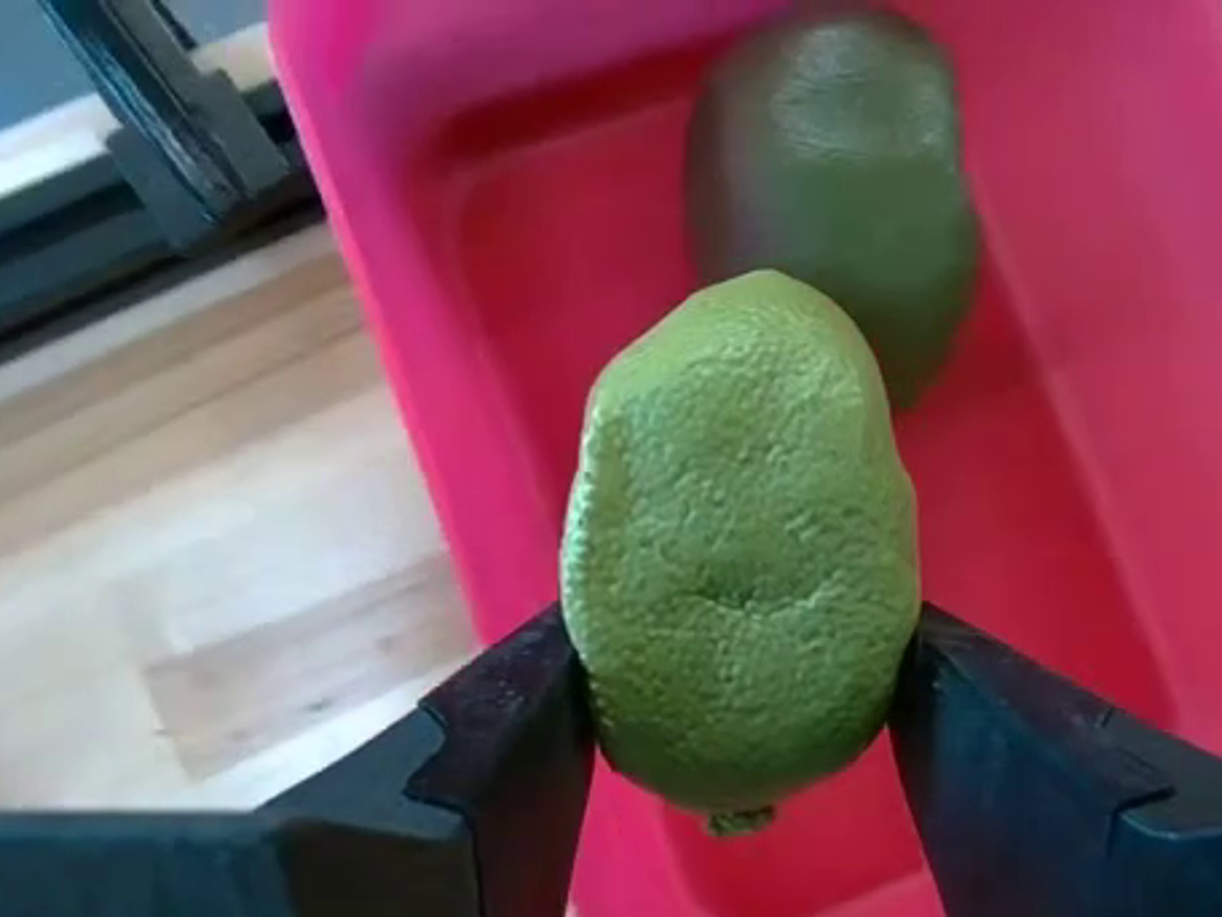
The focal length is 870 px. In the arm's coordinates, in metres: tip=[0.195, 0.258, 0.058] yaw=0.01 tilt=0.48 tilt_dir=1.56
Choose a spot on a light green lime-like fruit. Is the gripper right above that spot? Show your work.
Light green lime-like fruit: pixel (740, 537)
Spot straight below the gripper: (750, 641)
Gap right in the image ≈ -0.003 m
Gap up in the image ≈ 0.011 m
Image right, in the arm's axes = (cos(yaw), sin(yaw)) = (cos(0.01), sin(0.01)) = (1.000, 0.010)
Image up, in the arm's axes = (-sin(yaw), cos(yaw)) = (-0.010, 1.000)
Move = gap right * image right + gap up * image up = -0.003 * (1.000, 0.010) + 0.011 * (-0.010, 1.000) = (-0.003, 0.011) m
New position = tip + move = (0.195, 0.258) + (-0.003, 0.011) = (0.192, 0.269) m
Length of the move = sqrt((-0.003)^2 + 0.011^2) = 0.011 m
Lined up (within 0.02 m)? 0.011 < 0.02, so yes
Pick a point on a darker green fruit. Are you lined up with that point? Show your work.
Darker green fruit: pixel (840, 186)
Spot straight below the gripper: (750, 641)
Gap right in the image ≈ 0.018 m
Gap up in the image ≈ 0.070 m
Image right, in the arm's axes = (cos(yaw), sin(yaw)) = (cos(0.01), sin(0.01)) = (1.000, 0.010)
Image up, in the arm's axes = (-sin(yaw), cos(yaw)) = (-0.010, 1.000)
Move = gap right * image right + gap up * image up = 0.018 * (1.000, 0.010) + 0.070 * (-0.010, 1.000) = (0.017, 0.070) m
New position = tip + move = (0.195, 0.258) + (0.017, 0.070) = (0.212, 0.328) m
Length of the move = sqrt(0.017^2 + 0.070^2) = 0.072 m
Lined up (within 0.02 m)? 0.072 >= 0.02, so no
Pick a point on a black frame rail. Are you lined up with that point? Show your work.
Black frame rail: pixel (183, 121)
Spot straight below the gripper: (750, 641)
Gap right in the image ≈ -0.098 m
Gap up in the image ≈ 0.092 m
Image right, in the arm's axes = (cos(yaw), sin(yaw)) = (cos(0.01), sin(0.01)) = (1.000, 0.010)
Image up, in the arm's axes = (-sin(yaw), cos(yaw)) = (-0.010, 1.000)
Move = gap right * image right + gap up * image up = -0.098 * (1.000, 0.010) + 0.092 * (-0.010, 1.000) = (-0.099, 0.091) m
New position = tip + move = (0.195, 0.258) + (-0.099, 0.091) = (0.096, 0.349) m
Length of the move = sqrt((-0.099)^2 + 0.091^2) = 0.134 m
Lined up (within 0.02 m)? 0.134 >= 0.02, so no
